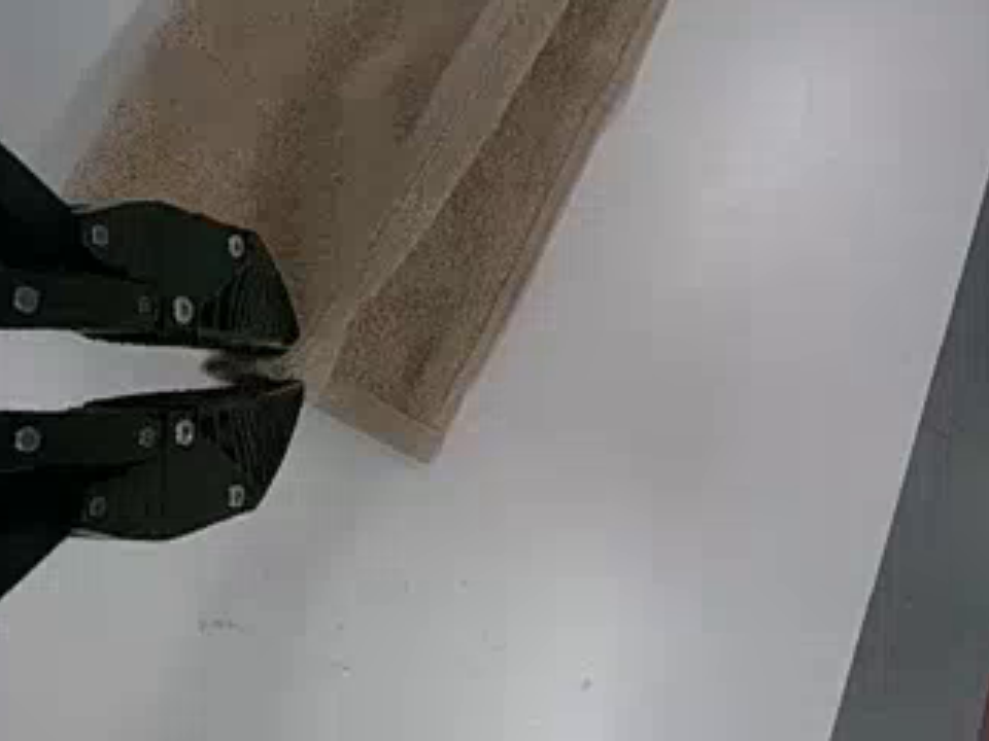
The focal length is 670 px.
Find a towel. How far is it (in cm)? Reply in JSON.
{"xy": [372, 128], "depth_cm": 25.7}
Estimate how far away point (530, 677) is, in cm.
29.6
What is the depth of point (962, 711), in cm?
164.9
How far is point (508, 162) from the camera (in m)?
0.29
